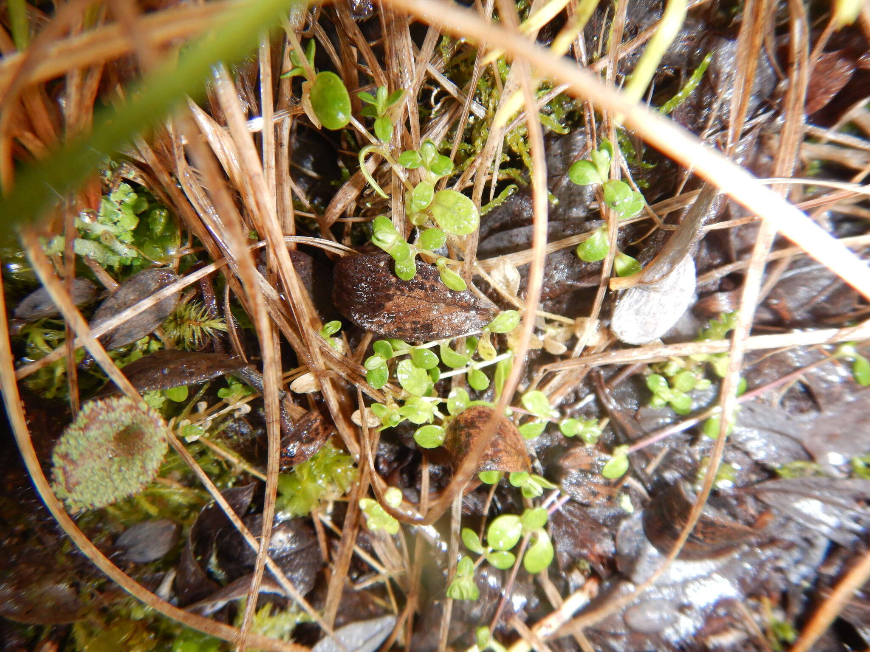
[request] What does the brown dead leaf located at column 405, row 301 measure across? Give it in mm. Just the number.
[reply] 7
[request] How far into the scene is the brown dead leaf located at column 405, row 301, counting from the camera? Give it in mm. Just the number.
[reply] 46
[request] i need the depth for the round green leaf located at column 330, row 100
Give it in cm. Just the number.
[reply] 4
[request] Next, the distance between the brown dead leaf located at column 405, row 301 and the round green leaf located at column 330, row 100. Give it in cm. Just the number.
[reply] 2
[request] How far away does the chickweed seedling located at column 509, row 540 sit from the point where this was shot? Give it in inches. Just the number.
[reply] 2
